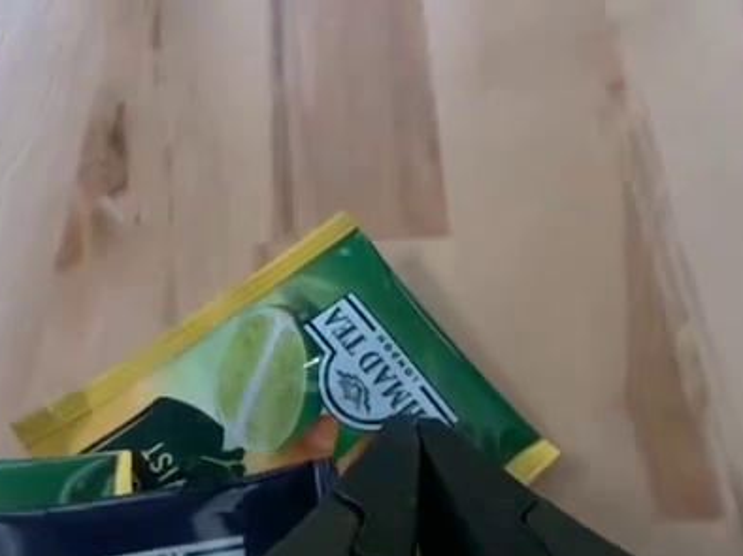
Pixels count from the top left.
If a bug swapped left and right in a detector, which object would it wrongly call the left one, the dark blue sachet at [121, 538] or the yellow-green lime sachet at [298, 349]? The yellow-green lime sachet
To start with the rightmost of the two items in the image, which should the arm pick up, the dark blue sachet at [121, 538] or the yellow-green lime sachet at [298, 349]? The yellow-green lime sachet
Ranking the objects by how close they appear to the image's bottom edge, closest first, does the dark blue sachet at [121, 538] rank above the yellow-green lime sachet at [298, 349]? Yes
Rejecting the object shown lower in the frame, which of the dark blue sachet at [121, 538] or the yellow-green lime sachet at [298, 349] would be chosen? The yellow-green lime sachet
